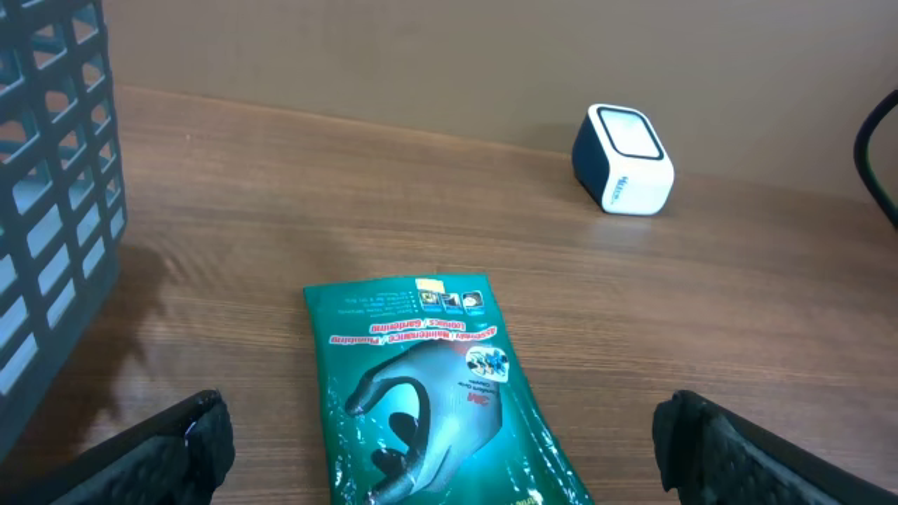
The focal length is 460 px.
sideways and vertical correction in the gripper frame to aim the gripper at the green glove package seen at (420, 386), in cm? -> left: 1.8; down: 11.6
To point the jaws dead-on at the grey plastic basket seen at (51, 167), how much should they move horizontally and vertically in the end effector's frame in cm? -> left: 19.1; up: 1.5
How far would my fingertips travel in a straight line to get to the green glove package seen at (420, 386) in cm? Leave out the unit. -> 18.0
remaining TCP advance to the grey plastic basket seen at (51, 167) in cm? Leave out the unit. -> 14.1
